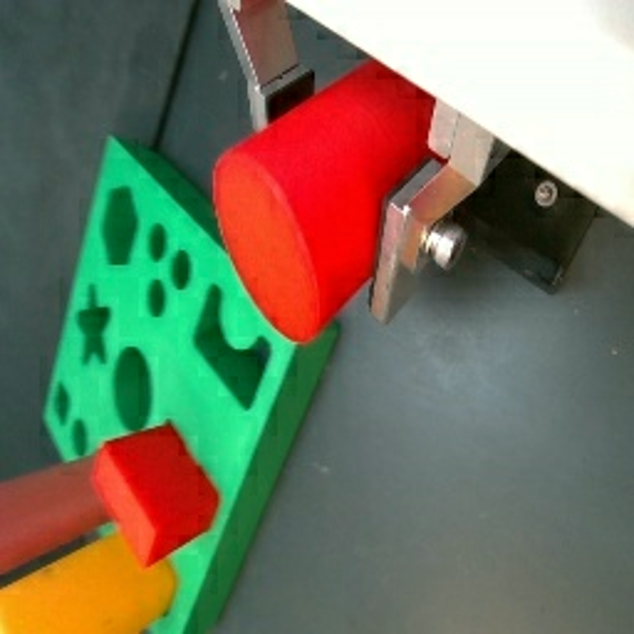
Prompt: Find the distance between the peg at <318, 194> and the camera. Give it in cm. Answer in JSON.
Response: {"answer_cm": 11.2}

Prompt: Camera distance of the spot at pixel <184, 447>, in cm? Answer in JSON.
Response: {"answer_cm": 27.6}

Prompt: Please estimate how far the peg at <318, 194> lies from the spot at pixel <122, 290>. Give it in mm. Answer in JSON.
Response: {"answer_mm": 258}

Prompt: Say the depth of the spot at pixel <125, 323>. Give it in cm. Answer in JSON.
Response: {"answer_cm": 31.5}

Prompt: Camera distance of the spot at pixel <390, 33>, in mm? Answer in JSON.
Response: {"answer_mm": 79}

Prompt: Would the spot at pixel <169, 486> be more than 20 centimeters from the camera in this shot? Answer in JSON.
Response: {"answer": true}

